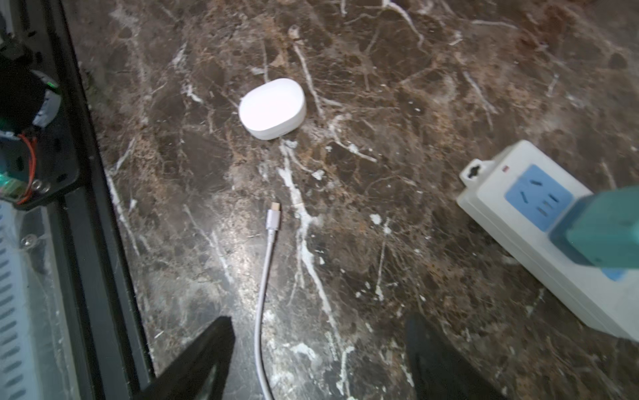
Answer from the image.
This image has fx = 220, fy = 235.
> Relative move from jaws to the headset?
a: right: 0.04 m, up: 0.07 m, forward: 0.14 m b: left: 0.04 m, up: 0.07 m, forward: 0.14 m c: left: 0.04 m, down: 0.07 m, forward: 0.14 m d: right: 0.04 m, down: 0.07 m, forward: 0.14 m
b
